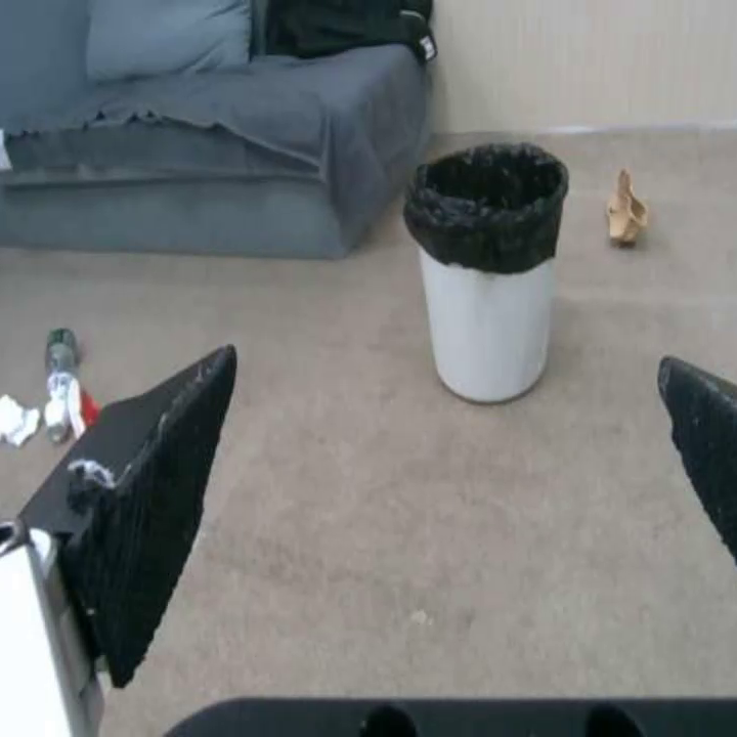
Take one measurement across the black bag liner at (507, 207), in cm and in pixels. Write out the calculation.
Actual span ≈ 22.1 cm
Endpoints: (409, 188), (560, 218)
Span in the image = √((560 − 409)² + (218 − 188)²) = 154 px
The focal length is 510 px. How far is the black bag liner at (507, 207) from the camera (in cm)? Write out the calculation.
Distance = focal length × actual span ÷ span in the image = 510 × 22.1 ÷ 154 = 73.2 cm
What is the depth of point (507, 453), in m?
0.75
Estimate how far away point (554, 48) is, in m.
1.56
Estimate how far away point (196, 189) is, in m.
1.31
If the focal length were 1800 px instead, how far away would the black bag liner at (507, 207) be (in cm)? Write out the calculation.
Distance = focal length × actual span ÷ span in the image = 1800 × 22.1 ÷ 154 = 258.3 cm
